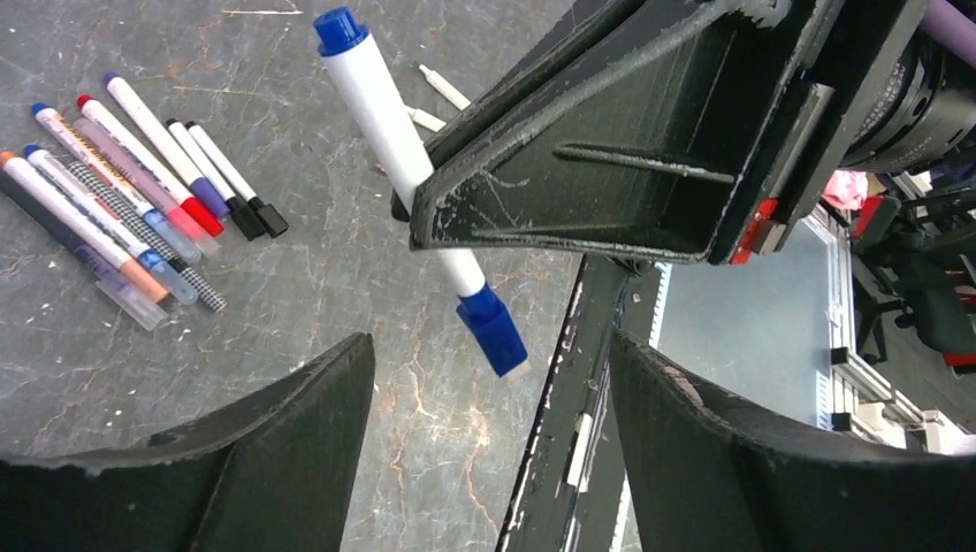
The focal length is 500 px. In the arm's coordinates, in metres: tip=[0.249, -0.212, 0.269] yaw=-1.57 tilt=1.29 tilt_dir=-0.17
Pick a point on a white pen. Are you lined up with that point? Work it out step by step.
White pen: pixel (38, 155)
Spot straight below the gripper: (489, 339)
Gap right in the image ≈ -0.186 m
Gap up in the image ≈ 0.145 m
Image right, in the arm's axes = (cos(yaw), sin(yaw)) = (cos(-1.57), sin(-1.57)) = (0.001, -1.000)
Image up, in the arm's axes = (-sin(yaw), cos(yaw)) = (1.000, 0.001)
Move = gap right × image right + gap up × image up = -0.186 × (0.001, -1.000) + 0.145 × (1.000, 0.001) = (0.145, 0.186) m
Target = tip + move = (0.249, -0.212) + (0.145, 0.186) = (0.394, -0.026) m
Length of the move = √(0.145² + 0.186²) = 0.236 m
Lined up (within 0.02 m)? 0.236 ≥ 0.02, so no
